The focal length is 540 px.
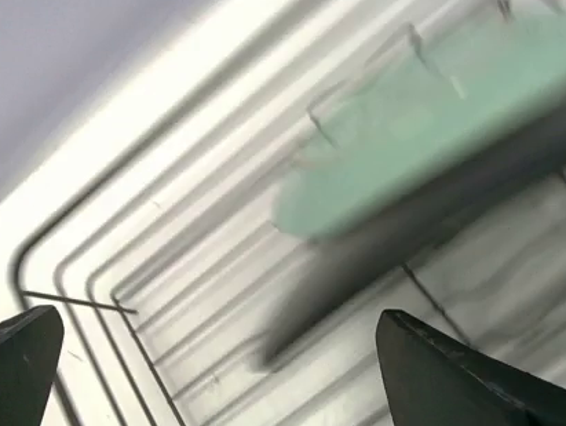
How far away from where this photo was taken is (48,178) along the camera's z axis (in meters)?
0.524

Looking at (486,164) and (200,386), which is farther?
(200,386)

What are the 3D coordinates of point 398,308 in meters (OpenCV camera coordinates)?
(0.080, 0.067, 0.379)

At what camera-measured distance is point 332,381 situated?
374 millimetres

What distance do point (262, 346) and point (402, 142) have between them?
19.3 centimetres

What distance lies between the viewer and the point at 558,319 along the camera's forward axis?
347mm

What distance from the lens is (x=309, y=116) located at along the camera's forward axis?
17.90 inches

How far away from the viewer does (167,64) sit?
1.728 feet

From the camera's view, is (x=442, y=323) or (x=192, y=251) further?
(x=192, y=251)

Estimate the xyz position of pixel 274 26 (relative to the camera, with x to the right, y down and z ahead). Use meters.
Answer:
(-0.008, -0.166, 0.498)

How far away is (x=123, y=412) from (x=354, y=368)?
190 mm

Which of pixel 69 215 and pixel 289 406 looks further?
pixel 69 215

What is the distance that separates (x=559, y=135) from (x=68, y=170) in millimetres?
429

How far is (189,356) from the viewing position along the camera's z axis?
1.356ft

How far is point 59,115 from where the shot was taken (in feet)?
1.758

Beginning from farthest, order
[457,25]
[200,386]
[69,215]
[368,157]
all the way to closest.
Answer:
[69,215] > [457,25] > [200,386] > [368,157]

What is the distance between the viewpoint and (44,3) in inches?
17.67

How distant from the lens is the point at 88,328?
1.476 ft

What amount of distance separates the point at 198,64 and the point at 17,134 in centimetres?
19.6

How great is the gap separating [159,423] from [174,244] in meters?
0.146

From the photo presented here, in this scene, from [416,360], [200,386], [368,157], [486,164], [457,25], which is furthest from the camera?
[457,25]

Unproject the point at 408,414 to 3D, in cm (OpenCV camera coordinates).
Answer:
(2.9, 4.7, 12.4)

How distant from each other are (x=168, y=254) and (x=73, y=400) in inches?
5.82
